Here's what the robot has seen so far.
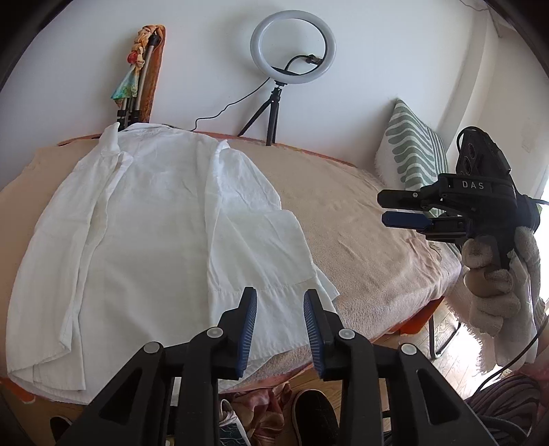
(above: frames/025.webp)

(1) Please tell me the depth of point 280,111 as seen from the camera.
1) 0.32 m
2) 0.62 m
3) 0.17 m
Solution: 2
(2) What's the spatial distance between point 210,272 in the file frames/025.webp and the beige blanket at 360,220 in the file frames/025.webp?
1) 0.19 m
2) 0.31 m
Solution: 2
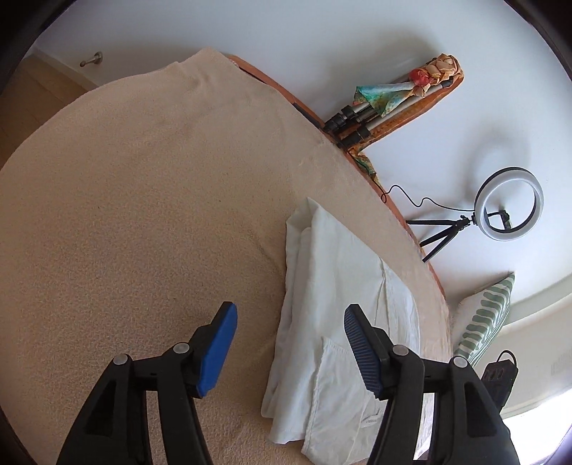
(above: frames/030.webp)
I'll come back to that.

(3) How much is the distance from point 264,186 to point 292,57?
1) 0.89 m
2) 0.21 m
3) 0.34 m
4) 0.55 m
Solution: 3
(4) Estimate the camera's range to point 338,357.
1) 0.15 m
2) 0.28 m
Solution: 1
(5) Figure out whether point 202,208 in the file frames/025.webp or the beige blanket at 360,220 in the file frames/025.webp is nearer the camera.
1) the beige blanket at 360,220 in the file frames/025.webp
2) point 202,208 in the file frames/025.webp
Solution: 2
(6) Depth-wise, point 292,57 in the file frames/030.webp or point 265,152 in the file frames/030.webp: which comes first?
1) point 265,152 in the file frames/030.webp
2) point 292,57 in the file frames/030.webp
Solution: 1
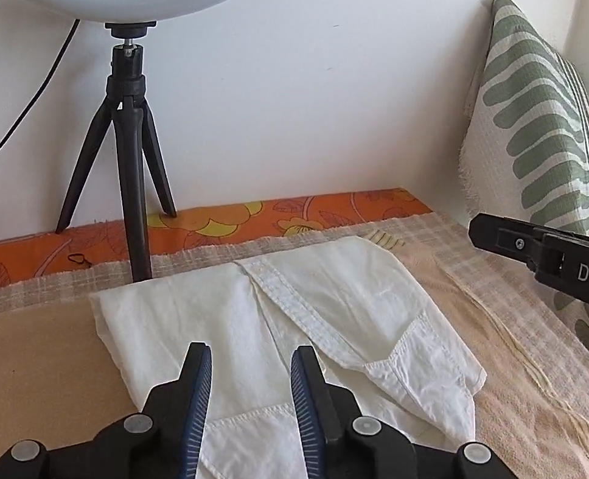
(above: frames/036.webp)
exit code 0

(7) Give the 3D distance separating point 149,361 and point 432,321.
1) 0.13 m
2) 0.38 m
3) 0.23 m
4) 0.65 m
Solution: 3
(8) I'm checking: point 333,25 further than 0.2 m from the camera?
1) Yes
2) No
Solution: 1
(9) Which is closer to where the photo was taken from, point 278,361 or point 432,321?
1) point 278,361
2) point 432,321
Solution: 1
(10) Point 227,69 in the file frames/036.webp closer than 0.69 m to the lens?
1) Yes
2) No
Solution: 1
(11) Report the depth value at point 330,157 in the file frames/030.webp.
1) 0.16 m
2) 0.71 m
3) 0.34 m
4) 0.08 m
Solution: 3
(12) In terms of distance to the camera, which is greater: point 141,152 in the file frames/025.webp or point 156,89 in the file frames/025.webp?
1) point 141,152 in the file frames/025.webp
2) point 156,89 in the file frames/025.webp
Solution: 2
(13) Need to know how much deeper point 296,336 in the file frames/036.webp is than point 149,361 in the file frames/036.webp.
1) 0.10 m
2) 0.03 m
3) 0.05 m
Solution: 3
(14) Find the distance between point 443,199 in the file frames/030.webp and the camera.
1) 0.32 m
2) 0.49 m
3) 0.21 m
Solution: 2
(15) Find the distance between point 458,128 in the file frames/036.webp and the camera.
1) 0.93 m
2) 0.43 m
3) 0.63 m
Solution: 3
